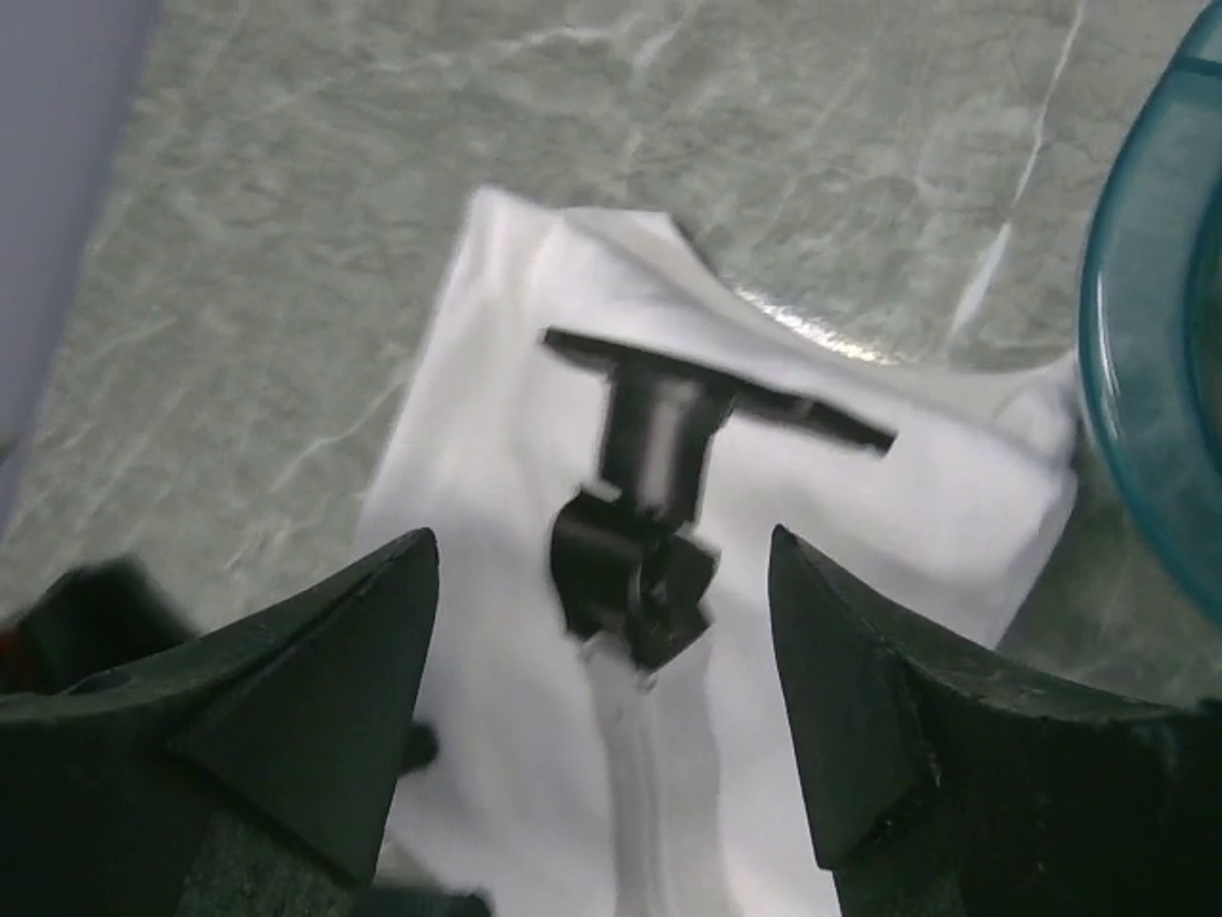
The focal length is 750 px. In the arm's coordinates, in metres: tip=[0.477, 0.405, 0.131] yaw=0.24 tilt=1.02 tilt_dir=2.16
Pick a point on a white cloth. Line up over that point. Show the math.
White cloth: pixel (948, 520)
Where the gripper would land: (717, 535)
Offset right in the picture ≈ 0.058 m
Offset up in the picture ≈ 0.005 m
Picture right, in the arm's axes = (cos(yaw), sin(yaw)) = (cos(0.24), sin(0.24)) = (0.971, 0.238)
Picture up, in the arm's axes = (-sin(yaw), cos(yaw)) = (-0.238, 0.971)
Move = offset right × picture right + offset up × picture up = 0.058 × (0.971, 0.238) + 0.005 × (-0.238, 0.971) = (0.055, 0.019) m
New position = tip + move = (0.477, 0.405) + (0.055, 0.019) = (0.532, 0.424) m
Distance to move = √(0.055² + 0.019²) = 0.058 m
Lined up already (within 0.02 m)? 0.058 ≥ 0.02, so no
